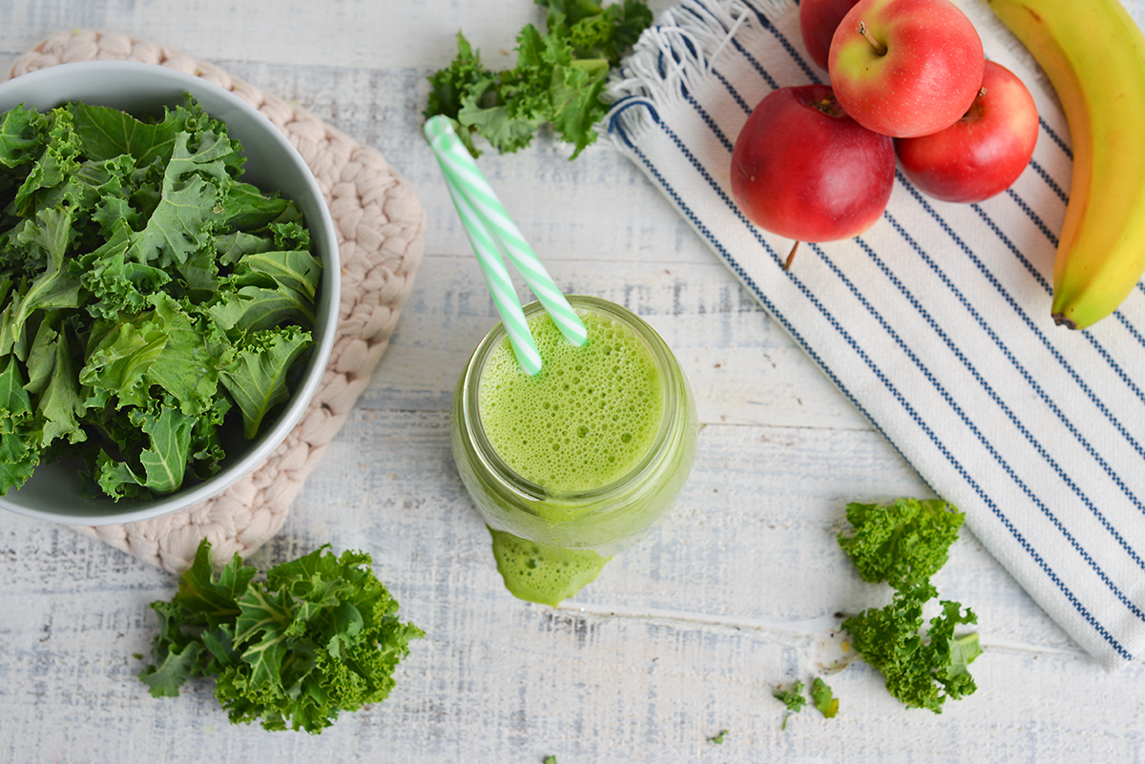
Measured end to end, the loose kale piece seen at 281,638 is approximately 11 cm.
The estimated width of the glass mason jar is 9 cm.
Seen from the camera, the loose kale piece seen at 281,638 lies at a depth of 46 cm.
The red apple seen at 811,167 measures 7 cm across.
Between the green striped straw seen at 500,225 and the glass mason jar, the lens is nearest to the green striped straw.
